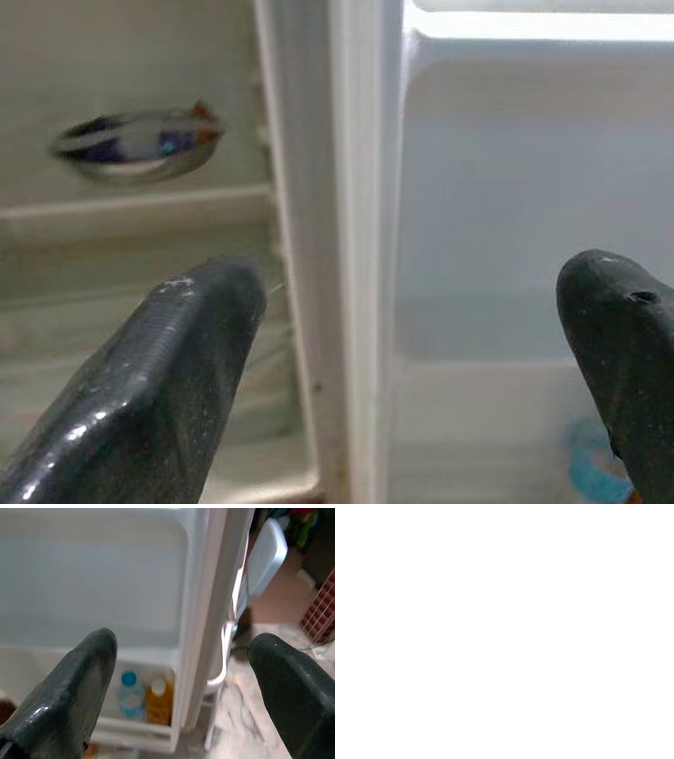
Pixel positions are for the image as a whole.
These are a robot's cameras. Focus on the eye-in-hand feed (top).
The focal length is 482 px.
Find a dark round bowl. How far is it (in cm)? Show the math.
Position in the image: (136, 148)
Edges: (59, 159), (223, 134)
Apparent span = sqrt((223 - 59)**2 + (159 - 134)**2) = 166 px
True span ~ 15.4 cm
Depth = focal length * true span / apparent span = 482 * 15.4 / 166 = 44.7 cm
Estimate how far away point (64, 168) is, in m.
0.456
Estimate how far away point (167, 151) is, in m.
0.464
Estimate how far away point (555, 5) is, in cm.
25.0
